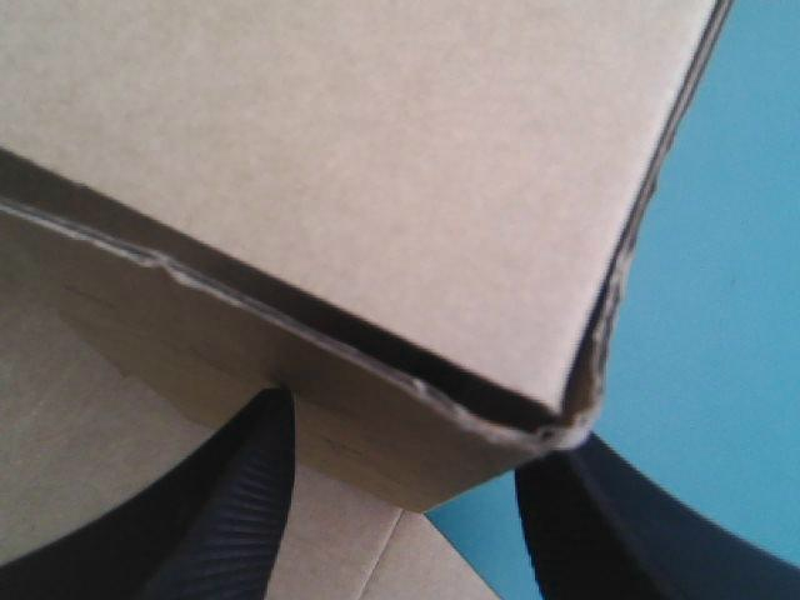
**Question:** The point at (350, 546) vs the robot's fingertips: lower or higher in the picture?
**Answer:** lower

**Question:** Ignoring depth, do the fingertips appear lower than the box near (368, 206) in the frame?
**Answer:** yep

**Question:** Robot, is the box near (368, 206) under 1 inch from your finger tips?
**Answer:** nope

